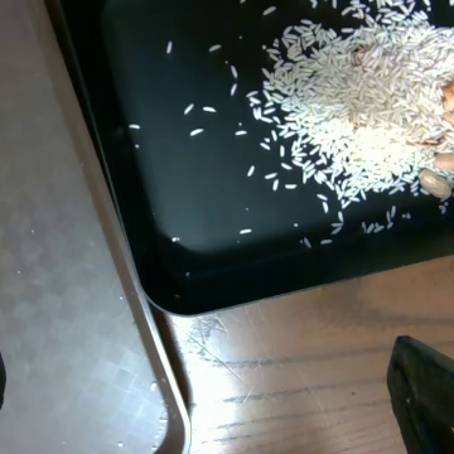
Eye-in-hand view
- depth at the black tray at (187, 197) (centimetres): 24.0
